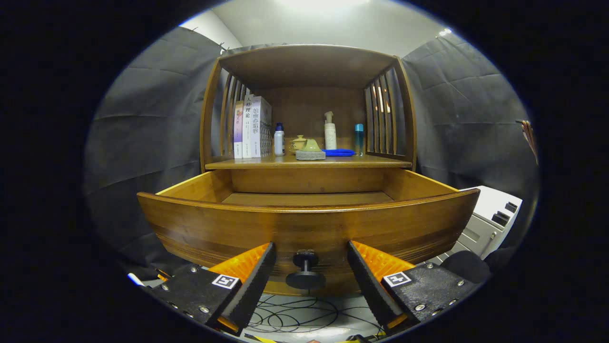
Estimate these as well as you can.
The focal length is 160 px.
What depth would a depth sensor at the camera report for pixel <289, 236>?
14.3 centimeters
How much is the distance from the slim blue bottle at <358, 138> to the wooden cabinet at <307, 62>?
38.2 centimeters
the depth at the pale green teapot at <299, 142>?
54.1 centimeters
